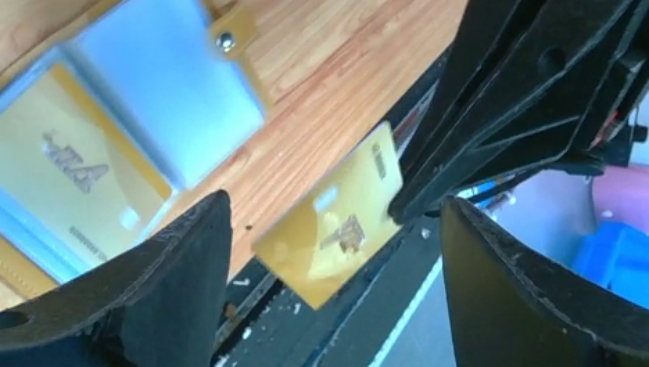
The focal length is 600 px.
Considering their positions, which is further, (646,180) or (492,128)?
(646,180)

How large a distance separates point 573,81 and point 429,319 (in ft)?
1.159

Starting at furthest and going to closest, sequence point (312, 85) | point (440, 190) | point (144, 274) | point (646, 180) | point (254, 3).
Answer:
point (646, 180), point (312, 85), point (254, 3), point (440, 190), point (144, 274)

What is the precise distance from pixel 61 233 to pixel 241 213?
0.113m

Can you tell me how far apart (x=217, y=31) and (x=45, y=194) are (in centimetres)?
10.7

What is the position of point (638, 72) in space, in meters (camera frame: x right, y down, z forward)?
(0.113, -0.040, 0.210)

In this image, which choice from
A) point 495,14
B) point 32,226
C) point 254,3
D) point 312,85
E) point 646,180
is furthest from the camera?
point 646,180

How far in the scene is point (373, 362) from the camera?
1.540ft

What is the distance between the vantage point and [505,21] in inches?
7.63

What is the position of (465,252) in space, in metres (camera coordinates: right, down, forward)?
(0.028, 0.013, 0.119)

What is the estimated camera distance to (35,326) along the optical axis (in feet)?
0.233

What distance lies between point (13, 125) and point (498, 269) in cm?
21.6

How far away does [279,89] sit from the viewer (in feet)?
1.206

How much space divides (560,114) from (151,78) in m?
0.181

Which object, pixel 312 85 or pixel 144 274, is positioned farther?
pixel 312 85

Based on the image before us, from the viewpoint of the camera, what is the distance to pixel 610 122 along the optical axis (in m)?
0.229

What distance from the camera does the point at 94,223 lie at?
0.274 metres

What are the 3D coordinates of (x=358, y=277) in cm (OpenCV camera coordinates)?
(2.5, 6.8, 44.5)

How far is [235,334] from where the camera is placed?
0.366 metres

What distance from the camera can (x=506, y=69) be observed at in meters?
0.196

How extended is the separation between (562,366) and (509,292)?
0.066 ft

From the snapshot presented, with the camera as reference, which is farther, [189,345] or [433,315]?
[433,315]

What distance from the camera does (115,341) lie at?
0.237 feet
